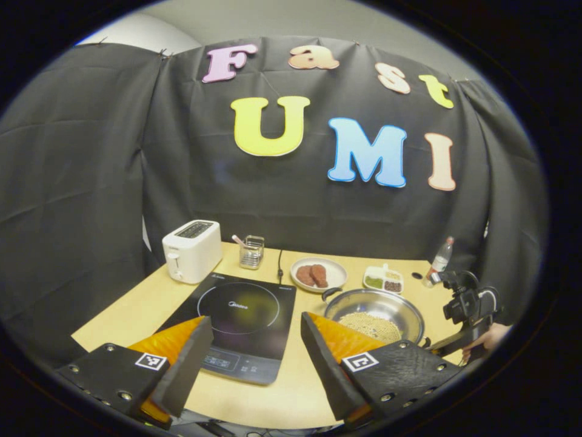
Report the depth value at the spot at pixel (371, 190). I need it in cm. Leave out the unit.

81.6

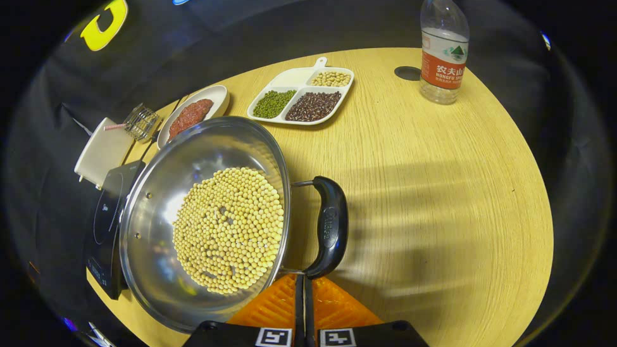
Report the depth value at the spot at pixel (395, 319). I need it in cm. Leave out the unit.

12.2

